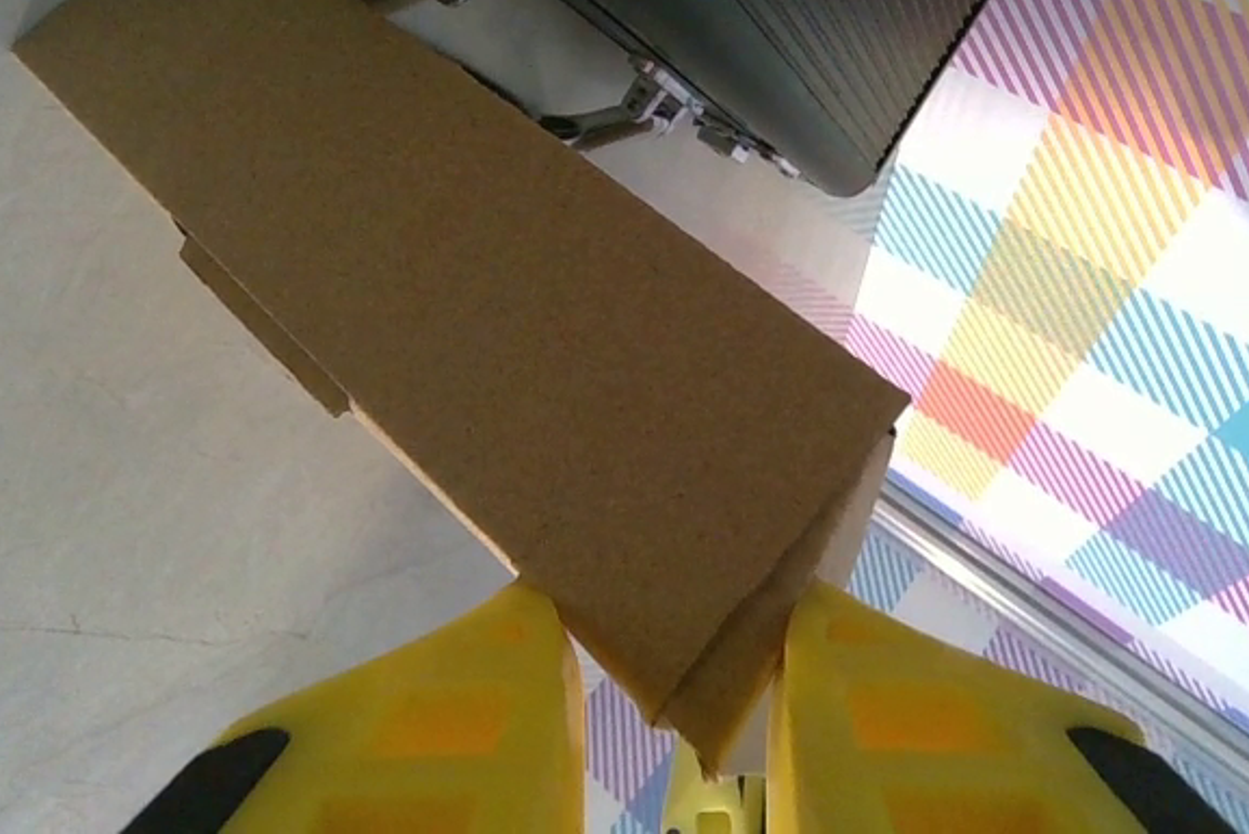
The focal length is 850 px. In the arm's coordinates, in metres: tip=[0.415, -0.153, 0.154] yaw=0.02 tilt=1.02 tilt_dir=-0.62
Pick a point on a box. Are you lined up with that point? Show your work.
Box: at (485, 336)
Going straight down, the gripper lands at: (22, 121)
Offset right in the picture ~ 0.012 m
Offset up in the picture ~ 0.012 m (measured parallel to the ground, though from here the point appears below the landing spot)
Picture right, in the arm's axes = (cos(yaw), sin(yaw)) = (cos(0.02), sin(0.02)) = (1.000, 0.020)
Picture up, in the arm's axes = (-sin(yaw), cos(yaw)) = (-0.020, 1.000)
Move = offset right * picture right + offset up * picture up = 0.012 * (1.000, 0.020) + 0.012 * (-0.020, 1.000) = (0.012, 0.012) m
Goal = tip + move = (0.415, -0.153) + (0.012, 0.012) = (0.427, -0.141) m
Length of the move = sqrt(0.012**2 + 0.012**2) = 0.017 m
Lined up (within 0.02 m)? 0.017 < 0.02, so yes
